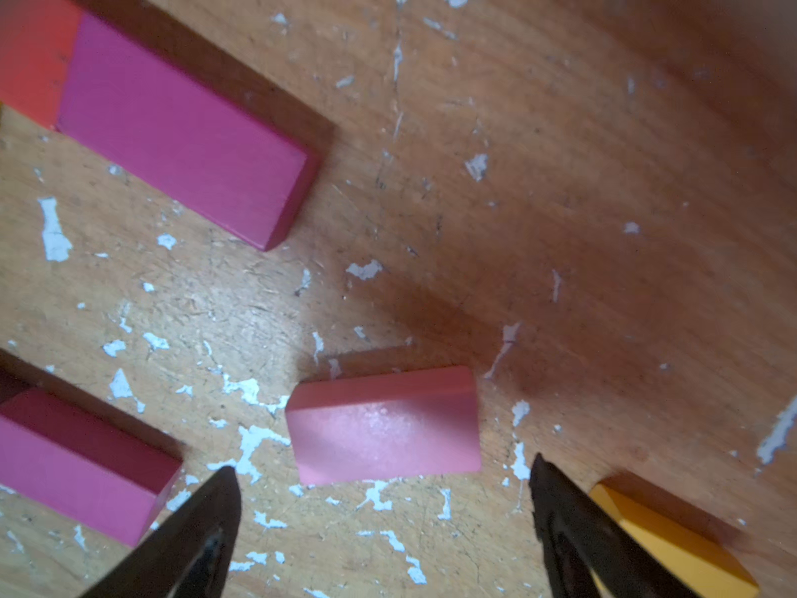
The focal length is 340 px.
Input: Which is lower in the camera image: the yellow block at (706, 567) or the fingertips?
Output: The yellow block at (706, 567).
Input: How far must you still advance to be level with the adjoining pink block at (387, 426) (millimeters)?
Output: Around 17 mm.
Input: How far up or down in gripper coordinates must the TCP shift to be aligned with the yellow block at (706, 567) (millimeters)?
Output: 48 mm down.
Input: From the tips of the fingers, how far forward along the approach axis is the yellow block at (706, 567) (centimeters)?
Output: Around 0.5 cm.
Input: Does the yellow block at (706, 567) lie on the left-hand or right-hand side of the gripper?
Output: Right.
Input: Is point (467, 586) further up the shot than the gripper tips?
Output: No.
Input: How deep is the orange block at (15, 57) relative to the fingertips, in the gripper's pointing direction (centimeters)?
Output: Around 4.0 cm.
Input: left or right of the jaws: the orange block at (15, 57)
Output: Left.
